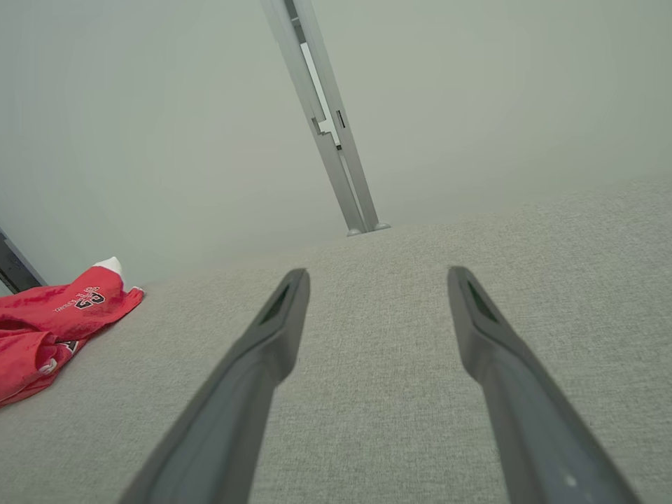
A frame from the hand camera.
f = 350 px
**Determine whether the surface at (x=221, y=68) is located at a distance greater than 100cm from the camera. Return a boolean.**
false

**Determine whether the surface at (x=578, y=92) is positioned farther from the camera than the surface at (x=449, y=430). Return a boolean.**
true

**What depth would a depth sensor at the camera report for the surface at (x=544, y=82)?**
58.6cm

